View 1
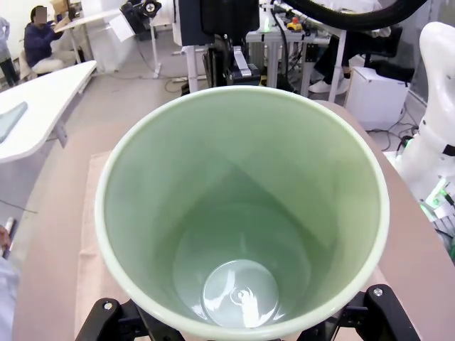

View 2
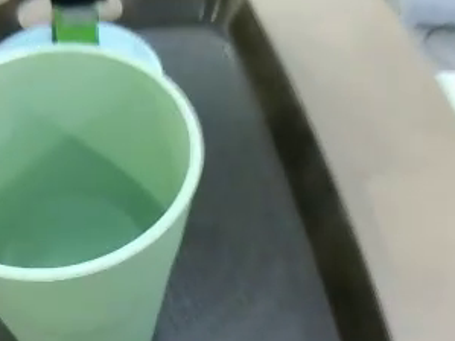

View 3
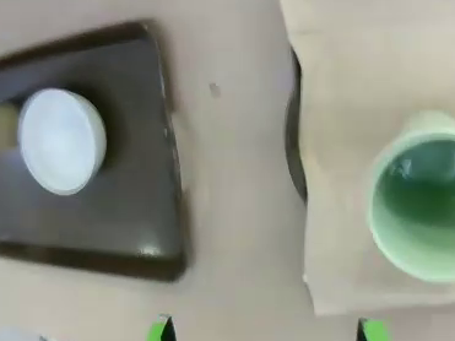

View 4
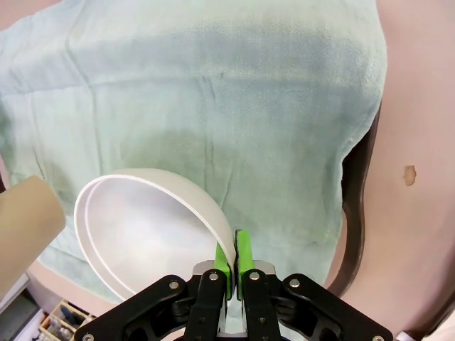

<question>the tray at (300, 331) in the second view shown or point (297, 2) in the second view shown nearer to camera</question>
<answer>tray at (300, 331) in the second view shown</answer>
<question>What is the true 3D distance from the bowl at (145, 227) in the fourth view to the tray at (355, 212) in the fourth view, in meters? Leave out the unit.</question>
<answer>0.14</answer>
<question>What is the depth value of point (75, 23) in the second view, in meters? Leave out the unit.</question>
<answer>0.27</answer>
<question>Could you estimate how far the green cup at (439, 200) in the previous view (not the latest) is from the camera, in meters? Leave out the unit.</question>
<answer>0.34</answer>
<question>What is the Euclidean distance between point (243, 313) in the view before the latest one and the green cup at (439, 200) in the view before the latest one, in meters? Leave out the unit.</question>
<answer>0.27</answer>
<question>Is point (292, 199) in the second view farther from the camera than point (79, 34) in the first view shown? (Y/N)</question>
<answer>N</answer>
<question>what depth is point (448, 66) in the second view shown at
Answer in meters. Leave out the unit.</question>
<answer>1.99</answer>
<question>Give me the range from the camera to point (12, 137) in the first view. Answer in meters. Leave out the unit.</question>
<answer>0.53</answer>
